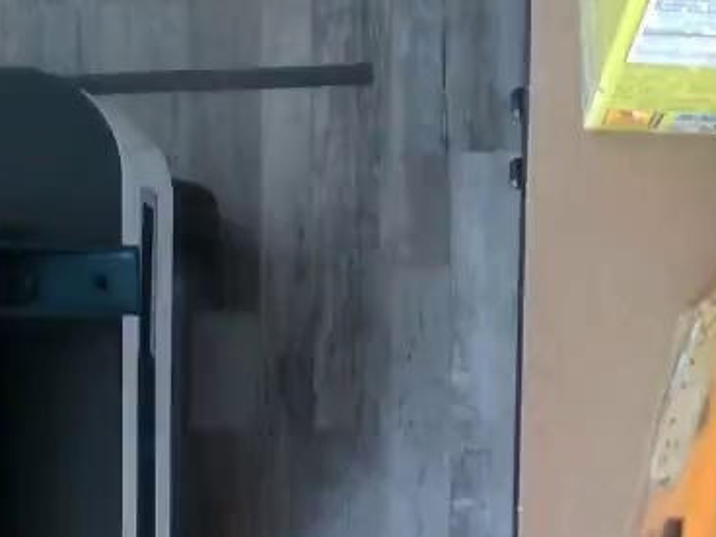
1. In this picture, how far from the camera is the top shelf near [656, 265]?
0.307 m
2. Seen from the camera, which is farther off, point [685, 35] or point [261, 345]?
point [261, 345]
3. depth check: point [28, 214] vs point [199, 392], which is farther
point [199, 392]
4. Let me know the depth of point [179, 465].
1.077 m
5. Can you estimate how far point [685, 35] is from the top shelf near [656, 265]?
0.097 m
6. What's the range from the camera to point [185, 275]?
1.033 m
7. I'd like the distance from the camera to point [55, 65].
1.140 m
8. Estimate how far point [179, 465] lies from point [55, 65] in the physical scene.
0.387 m
